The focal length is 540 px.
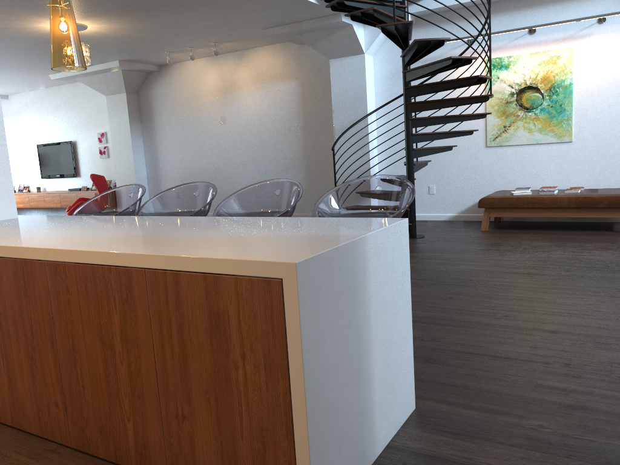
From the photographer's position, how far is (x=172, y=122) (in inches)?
416

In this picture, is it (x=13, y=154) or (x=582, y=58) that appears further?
(x=13, y=154)

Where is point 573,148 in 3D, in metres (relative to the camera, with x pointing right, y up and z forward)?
(3.47, 1.10, 7.07)

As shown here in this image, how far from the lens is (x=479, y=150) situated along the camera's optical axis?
7681 mm

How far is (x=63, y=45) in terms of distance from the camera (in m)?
2.33

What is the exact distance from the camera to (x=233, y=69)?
9617 mm

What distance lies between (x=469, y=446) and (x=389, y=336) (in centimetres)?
52

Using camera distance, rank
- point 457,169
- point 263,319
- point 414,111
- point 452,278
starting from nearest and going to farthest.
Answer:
1. point 263,319
2. point 452,278
3. point 414,111
4. point 457,169

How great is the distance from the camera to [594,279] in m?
4.31

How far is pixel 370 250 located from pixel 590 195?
534cm

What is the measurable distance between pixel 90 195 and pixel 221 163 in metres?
3.37

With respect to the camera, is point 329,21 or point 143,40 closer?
point 329,21

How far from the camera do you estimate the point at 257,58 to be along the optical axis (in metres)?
9.32

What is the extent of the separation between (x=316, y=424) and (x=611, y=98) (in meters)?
6.77

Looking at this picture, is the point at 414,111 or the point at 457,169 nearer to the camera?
the point at 414,111

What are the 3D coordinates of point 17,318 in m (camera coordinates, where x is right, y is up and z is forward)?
(-1.25, -0.37, 2.29)

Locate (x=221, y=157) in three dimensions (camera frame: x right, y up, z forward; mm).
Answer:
(-1653, 1414, 10073)

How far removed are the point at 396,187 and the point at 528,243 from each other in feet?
12.2

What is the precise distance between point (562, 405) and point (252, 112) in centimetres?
806

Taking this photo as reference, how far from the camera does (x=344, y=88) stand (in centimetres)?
826

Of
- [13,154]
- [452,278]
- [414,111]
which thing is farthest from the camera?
[13,154]

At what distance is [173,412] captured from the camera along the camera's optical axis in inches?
74.1

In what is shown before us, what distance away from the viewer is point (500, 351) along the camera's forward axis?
2980 mm
